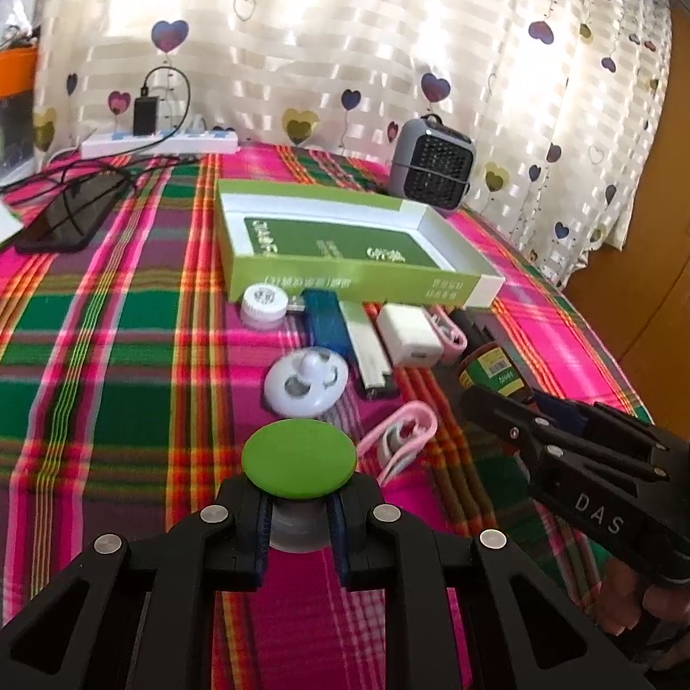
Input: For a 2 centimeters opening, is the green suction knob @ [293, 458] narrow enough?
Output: no
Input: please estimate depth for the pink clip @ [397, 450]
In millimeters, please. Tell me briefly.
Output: The distance from the camera to the pink clip @ [397, 450] is 153 millimeters.
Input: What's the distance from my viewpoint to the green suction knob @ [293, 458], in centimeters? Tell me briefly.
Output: Looking through the camera, the green suction knob @ [293, 458] is about 9.5 centimeters away.
